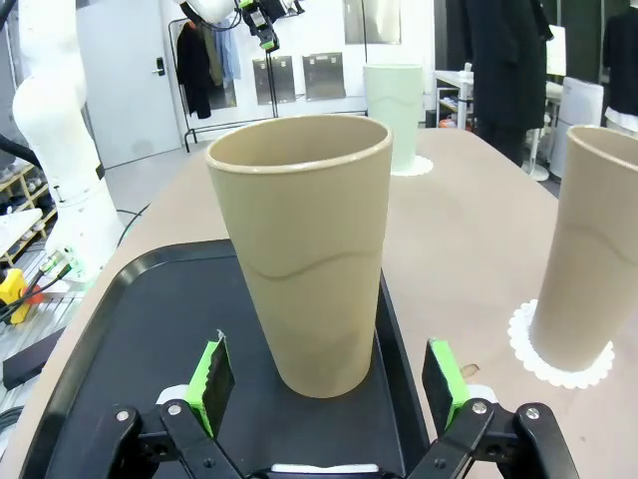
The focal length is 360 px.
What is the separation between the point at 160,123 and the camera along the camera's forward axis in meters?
3.650

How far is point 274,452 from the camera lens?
18.6cm

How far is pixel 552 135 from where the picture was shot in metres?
2.575

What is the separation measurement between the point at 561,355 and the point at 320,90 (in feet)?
12.643

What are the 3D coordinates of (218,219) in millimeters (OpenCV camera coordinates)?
(-128, -40, 438)

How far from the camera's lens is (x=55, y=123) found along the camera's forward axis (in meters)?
0.431

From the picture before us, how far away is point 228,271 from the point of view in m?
0.337

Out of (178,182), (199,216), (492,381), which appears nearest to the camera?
(492,381)

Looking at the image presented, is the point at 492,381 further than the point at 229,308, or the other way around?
the point at 229,308

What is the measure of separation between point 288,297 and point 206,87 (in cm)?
388.8

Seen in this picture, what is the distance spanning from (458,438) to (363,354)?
0.133 meters

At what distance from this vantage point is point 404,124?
1.567ft

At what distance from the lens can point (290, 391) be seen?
0.222 m

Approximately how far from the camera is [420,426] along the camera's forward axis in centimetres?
18.1

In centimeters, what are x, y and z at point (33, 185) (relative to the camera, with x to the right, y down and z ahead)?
(-246.2, -56.3, 235.3)

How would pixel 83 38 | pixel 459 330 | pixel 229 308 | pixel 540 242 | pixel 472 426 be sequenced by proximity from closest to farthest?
pixel 472 426, pixel 459 330, pixel 229 308, pixel 540 242, pixel 83 38

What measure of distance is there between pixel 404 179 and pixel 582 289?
0.345 meters

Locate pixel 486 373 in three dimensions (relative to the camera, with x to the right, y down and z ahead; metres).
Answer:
(0.114, 0.084, 0.221)

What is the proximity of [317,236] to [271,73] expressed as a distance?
3850mm

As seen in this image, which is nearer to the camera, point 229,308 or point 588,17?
point 229,308

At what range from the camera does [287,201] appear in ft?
0.427

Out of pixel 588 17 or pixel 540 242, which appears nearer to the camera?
pixel 540 242

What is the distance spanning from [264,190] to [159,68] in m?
4.122
